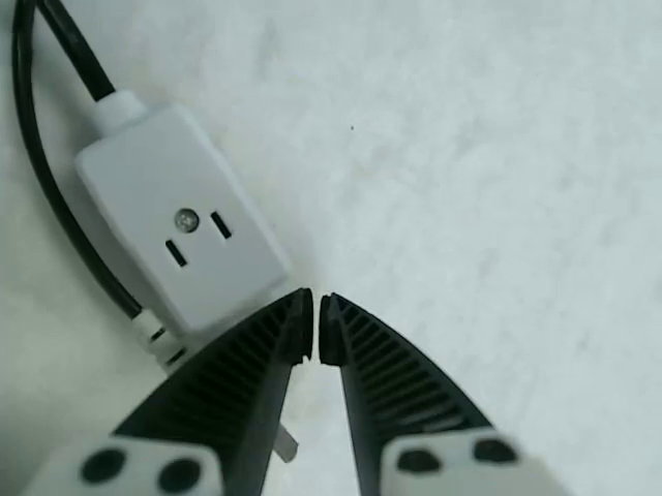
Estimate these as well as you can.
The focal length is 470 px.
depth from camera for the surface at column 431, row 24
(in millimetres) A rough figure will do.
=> 136
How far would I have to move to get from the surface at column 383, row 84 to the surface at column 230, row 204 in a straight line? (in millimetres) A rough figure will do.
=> 57
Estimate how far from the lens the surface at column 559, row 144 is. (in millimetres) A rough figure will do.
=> 145
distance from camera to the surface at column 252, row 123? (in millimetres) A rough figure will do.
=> 129
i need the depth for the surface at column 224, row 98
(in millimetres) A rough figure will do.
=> 127
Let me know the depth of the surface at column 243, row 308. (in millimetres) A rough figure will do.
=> 118
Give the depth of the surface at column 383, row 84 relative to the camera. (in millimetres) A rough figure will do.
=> 135
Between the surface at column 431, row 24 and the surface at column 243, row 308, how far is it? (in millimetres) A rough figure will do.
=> 97
